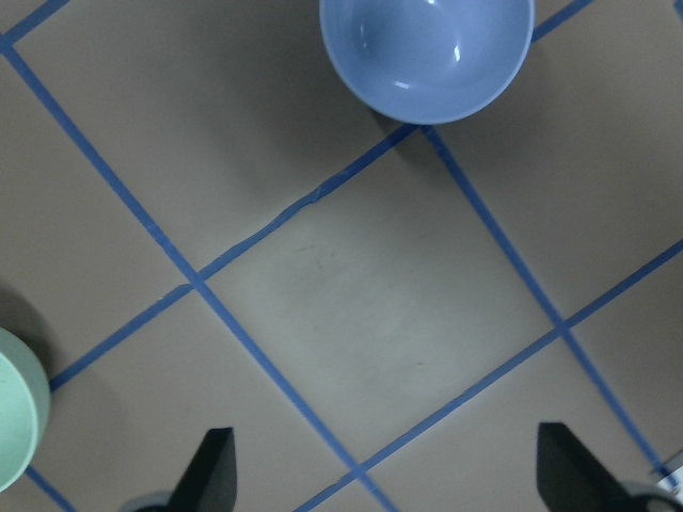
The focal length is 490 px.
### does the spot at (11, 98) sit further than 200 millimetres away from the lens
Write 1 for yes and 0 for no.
1

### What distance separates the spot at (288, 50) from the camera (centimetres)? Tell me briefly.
Looking through the camera, the spot at (288, 50) is about 40.8 centimetres away.

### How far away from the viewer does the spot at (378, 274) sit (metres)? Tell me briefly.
From the viewpoint of this photo, the spot at (378, 274) is 0.449 metres away.

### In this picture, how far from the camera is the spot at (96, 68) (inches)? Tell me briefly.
The estimated depth of the spot at (96, 68) from the camera is 15.8 inches.

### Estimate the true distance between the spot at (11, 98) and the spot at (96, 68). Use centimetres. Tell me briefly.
Taking depth into account, the spot at (11, 98) and the spot at (96, 68) are 7.4 centimetres apart.

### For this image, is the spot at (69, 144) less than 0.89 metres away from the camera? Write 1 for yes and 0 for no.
1

